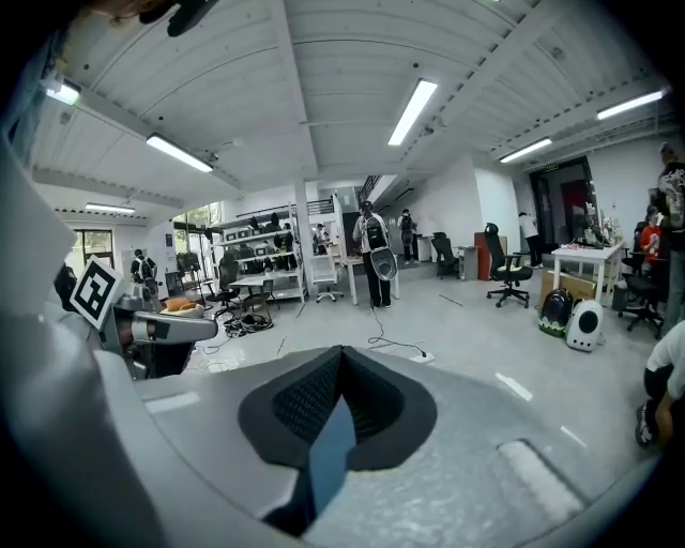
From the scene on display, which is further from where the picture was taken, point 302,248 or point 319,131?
point 302,248

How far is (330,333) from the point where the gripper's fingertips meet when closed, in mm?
1858

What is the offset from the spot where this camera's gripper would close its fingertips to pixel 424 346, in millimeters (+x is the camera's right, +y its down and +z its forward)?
(760, 674, 1202)

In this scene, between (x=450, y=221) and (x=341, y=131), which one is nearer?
(x=341, y=131)

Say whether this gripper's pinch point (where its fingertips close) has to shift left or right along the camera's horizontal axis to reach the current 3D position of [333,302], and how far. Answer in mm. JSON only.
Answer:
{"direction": "left", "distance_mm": 155}

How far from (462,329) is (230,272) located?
3667 millimetres

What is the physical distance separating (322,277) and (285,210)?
1.440 metres

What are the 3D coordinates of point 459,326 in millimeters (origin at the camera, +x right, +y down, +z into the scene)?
(1264, 645, 1463)

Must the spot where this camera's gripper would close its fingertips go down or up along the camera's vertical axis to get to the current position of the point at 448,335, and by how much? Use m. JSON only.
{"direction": "down", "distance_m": 0.629}

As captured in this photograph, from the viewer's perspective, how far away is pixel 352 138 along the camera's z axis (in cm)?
235.7

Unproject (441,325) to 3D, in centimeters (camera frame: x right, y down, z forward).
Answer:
(109.5, 65.0, 156.9)

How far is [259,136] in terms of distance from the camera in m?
1.867

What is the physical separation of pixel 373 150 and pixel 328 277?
8.647ft

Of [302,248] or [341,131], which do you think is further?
[302,248]

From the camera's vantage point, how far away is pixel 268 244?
301.4 cm

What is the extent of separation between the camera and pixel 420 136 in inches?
89.66

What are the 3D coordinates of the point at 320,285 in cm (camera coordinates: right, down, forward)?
(-51.0, 42.2, 374.4)

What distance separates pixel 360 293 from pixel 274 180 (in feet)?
10.200

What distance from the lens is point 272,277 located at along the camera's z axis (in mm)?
2591

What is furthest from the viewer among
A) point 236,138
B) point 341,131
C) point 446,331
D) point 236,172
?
point 236,172

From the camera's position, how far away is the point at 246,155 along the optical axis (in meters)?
2.256

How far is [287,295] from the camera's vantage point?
306.8 centimetres

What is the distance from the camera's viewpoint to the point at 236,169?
8.528 feet

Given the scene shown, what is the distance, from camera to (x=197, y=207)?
322.8cm

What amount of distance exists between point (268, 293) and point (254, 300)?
24.9cm

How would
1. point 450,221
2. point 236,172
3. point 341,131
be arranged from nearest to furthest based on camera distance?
1. point 341,131
2. point 236,172
3. point 450,221

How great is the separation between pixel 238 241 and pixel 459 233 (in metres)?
4.889
